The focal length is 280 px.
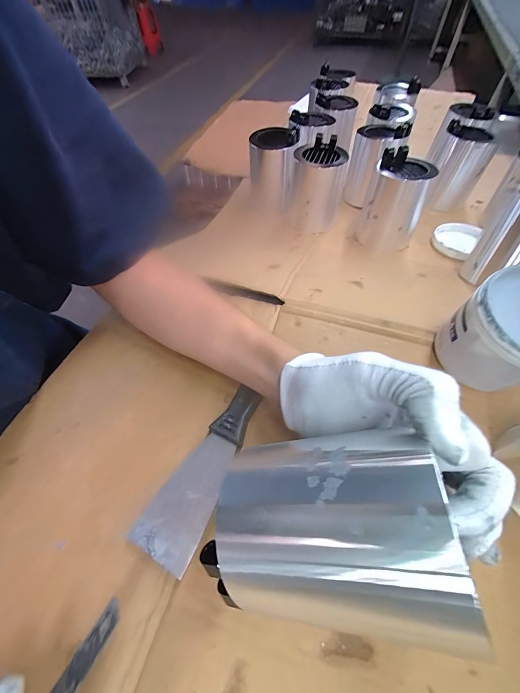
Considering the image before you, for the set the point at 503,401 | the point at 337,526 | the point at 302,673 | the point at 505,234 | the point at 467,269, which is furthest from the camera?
the point at 467,269

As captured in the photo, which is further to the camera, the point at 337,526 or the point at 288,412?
the point at 288,412

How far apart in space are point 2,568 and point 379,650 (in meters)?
0.262

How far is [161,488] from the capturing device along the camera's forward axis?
21.8 cm

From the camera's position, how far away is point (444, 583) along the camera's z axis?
4.29 inches

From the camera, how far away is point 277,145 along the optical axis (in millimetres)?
458

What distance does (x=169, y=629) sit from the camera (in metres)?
0.180

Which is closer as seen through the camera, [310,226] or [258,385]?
[258,385]

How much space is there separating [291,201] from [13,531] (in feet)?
1.849

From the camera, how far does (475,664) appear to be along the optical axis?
16.5cm

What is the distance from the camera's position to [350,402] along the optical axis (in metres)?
0.155

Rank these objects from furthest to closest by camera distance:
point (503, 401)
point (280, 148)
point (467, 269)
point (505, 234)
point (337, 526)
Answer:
point (280, 148), point (467, 269), point (505, 234), point (503, 401), point (337, 526)

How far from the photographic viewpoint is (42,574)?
197mm

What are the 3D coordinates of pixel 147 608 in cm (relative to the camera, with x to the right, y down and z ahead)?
(-7.6, 17.6, 18.7)

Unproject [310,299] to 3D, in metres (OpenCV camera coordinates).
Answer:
(0.058, -0.054, 0.317)

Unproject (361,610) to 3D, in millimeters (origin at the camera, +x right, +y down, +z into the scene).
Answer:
(45, 116, 122)

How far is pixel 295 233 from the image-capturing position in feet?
1.705

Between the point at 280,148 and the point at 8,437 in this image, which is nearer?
the point at 8,437

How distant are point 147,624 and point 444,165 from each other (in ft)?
2.371

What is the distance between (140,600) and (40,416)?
0.183 metres

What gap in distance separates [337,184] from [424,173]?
12.5 centimetres

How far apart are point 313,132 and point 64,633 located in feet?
2.291

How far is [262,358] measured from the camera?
0.714ft
